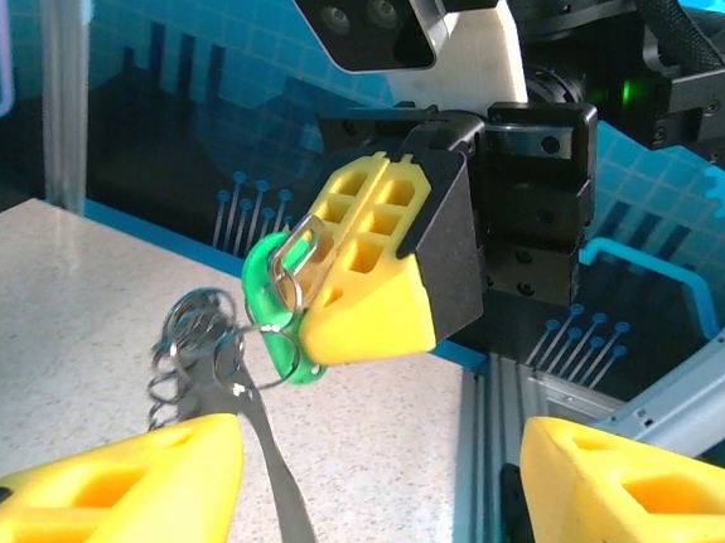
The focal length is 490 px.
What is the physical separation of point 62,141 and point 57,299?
27.4cm

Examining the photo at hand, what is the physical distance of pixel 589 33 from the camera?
0.727ft

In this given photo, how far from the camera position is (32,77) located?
2.178 feet

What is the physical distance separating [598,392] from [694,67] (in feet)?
2.241

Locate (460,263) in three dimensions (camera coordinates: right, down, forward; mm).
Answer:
(30, -2, 151)

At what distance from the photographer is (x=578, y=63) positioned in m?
0.218

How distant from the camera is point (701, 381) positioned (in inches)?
14.98

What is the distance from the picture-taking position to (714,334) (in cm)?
68.2

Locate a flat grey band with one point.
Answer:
[272, 470]

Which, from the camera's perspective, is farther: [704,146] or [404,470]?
[404,470]

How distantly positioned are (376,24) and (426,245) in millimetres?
68

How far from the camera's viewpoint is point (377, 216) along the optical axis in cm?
14.6

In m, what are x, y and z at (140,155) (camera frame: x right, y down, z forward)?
(-0.339, -0.178, 0.752)

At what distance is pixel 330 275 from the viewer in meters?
0.139

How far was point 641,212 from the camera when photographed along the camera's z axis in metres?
0.623

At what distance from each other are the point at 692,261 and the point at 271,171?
595 millimetres

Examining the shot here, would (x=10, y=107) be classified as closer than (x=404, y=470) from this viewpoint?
No

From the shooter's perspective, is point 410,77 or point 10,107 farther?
point 10,107
